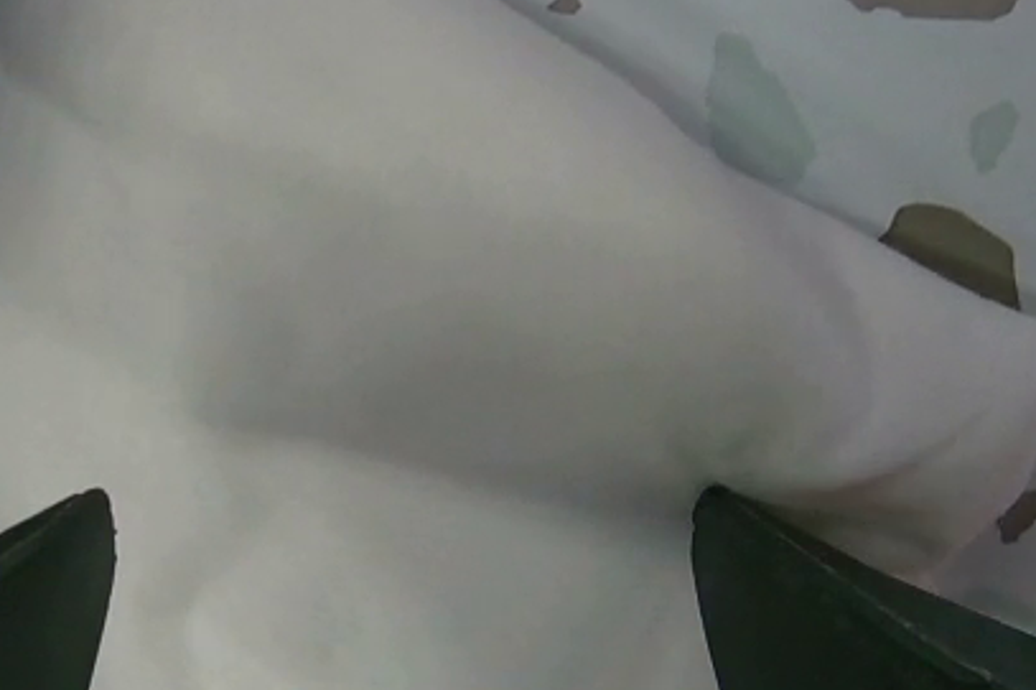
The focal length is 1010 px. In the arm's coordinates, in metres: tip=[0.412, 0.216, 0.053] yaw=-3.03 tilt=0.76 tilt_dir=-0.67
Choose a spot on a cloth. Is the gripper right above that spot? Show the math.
Cloth: at (268, 240)
Where the gripper would land: (486, 458)
Error right in the picture ≈ -0.043 m
Error up in the picture ≈ 0.033 m
Picture right, in the arm's axes = (cos(yaw), sin(yaw)) = (cos(-3.03), sin(-3.03)) = (-0.994, -0.111)
Picture up, in the arm's axes = (-sin(yaw), cos(yaw)) = (0.111, -0.994)
Move = error right × picture right + error up × picture up = -0.043 × (-0.994, -0.111) + 0.033 × (0.111, -0.994) = (0.046, -0.028) m
Target = tip + move = (0.412, 0.216) + (0.046, -0.028) = (0.458, 0.188) m
Length of the move = √(0.046² + (-0.028)²) = 0.054 m
Lined up (within 0.02 m)? 0.054 ≥ 0.02, so no
